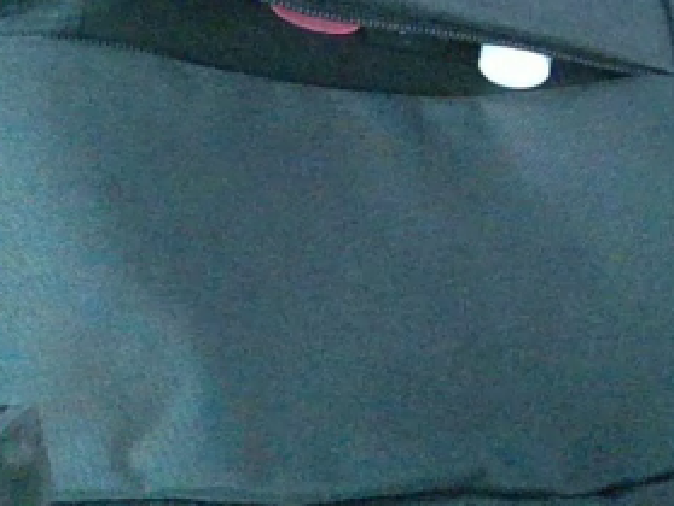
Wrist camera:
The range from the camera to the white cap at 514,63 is 0.214 m.
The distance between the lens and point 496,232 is 0.205 m.
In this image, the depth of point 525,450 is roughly 0.186 m.
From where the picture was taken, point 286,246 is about 0.196 m away.
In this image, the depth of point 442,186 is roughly 0.209 m.
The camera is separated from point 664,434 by 0.187 m.
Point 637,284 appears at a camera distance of 0.200 m.
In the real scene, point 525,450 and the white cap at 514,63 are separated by 0.099 m, point to point.
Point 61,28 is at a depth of 0.199 m.
